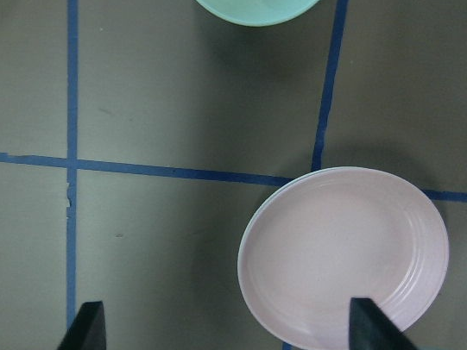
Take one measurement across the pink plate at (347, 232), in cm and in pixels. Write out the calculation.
Physical size ≈ 20.6 cm
Edge pixels: (243, 295), (441, 219)
Size in the image = √((441 − 243)² + (295 − 219)²) = 212 px
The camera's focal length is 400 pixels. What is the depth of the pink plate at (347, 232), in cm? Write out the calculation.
Depth = focal length × physical size / size in the image = 400 × 20.6 / 212 = 38.9 cm
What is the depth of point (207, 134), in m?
0.398
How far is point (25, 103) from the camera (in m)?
0.393
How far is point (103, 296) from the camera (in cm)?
44.7
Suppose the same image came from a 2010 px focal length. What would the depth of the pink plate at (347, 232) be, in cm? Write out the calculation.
Depth = focal length × physical size / size in the image = 2010 × 20.6 / 212 = 195.3 cm
